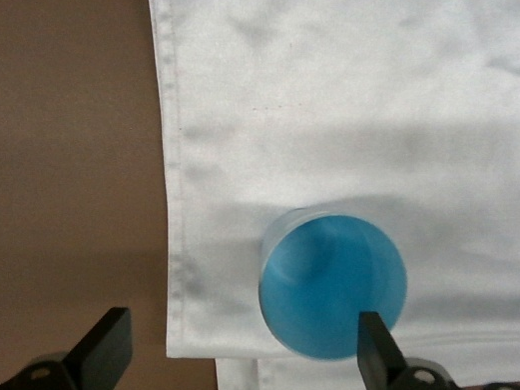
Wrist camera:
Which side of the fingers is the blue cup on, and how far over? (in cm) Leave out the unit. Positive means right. +5.3
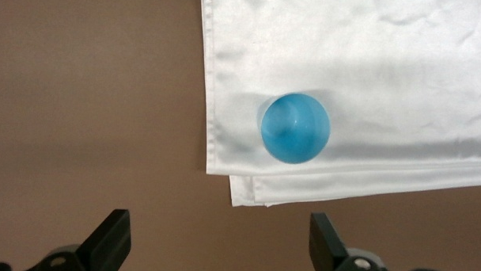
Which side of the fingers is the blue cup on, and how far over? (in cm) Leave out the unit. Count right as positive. +8.0
